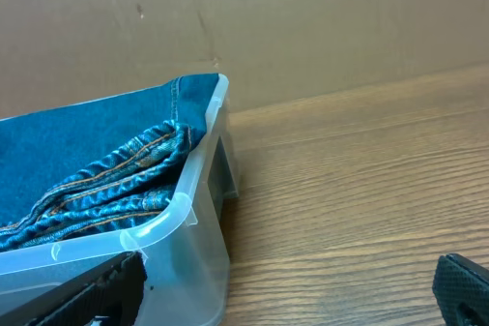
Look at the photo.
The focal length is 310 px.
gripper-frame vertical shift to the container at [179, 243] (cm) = down 6.4
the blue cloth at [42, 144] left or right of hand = left
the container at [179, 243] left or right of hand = left
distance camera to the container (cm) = 20.1
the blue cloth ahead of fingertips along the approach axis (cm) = 22.4
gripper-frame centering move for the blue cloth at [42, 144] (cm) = left 25.9; down 5.4
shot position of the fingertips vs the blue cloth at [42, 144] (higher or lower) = lower
